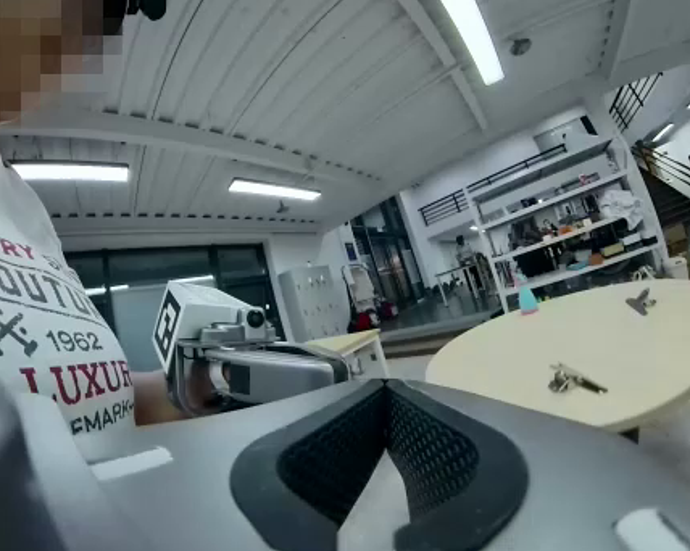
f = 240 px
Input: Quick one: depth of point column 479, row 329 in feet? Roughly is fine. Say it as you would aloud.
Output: Three feet.
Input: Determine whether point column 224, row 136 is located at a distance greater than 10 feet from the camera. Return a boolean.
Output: False
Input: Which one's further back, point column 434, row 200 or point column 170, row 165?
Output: Point column 434, row 200.
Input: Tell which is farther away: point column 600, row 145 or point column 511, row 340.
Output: Point column 600, row 145.
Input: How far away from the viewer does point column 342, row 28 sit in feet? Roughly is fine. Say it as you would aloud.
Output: Four feet.
